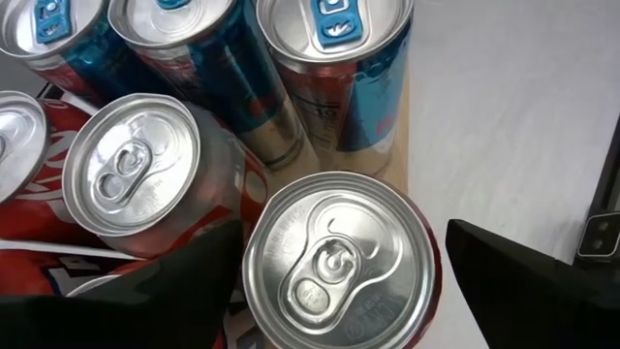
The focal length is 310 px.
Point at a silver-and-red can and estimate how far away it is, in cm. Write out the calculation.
Position in the image: (165, 177)
Endpoints: (103, 240), (219, 124)
Apparent size = √((219 - 103)² + (240 - 124)²) = 164 px
Real size ≈ 5.7 cm
Distance = focal length · real size / apparent size = 310 · 5.7 / 164 = 10.8 cm
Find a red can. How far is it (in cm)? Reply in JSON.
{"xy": [37, 272], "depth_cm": 11.7}
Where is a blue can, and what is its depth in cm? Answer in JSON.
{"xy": [61, 38], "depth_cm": 12.3}
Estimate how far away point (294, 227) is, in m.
0.096
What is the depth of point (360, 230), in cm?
9.2
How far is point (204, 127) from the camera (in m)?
0.113
